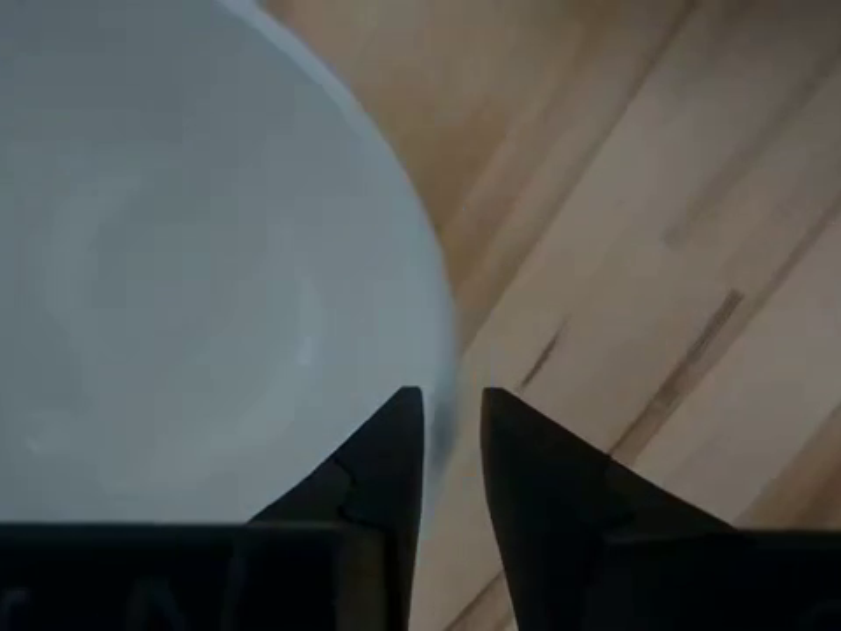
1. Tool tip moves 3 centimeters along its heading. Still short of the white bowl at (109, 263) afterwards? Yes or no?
Yes
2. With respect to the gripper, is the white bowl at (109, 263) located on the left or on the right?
Left
